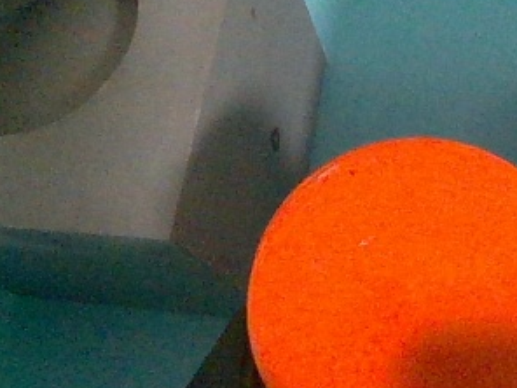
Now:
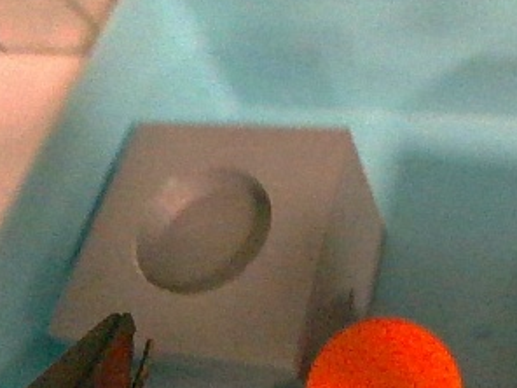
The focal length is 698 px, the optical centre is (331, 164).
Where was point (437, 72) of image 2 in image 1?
out of view
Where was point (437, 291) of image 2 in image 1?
[396, 130]
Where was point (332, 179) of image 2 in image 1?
out of view
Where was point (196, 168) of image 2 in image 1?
out of view
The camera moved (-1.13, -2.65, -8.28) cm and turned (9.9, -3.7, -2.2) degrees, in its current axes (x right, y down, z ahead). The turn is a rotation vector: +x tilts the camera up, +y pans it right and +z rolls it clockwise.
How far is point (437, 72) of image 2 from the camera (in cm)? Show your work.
Same point in image 1: out of view, so can't triangulate
Estimated depth: about 32.5 cm
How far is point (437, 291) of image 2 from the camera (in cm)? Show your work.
Same point in image 1: (396, 130)
Lens distortion: small
Corrected for the turn = (396, 130) rotated by (-9.9, 3.7, 2.2) degrees = (441, 255)
Parallax in y = 255 - 291 = -36 px
Pixels from centre = 255 - 164 = 91 px
Depth = (focal length * move down - pixels from centre * move ahead) / parallax = (698 * (-2.65) - 91 * (-8.28)) / (-36) = (-1849.7 - (-753.48)) / (-36) = -1096.22 / (-36) = 30.5 cm
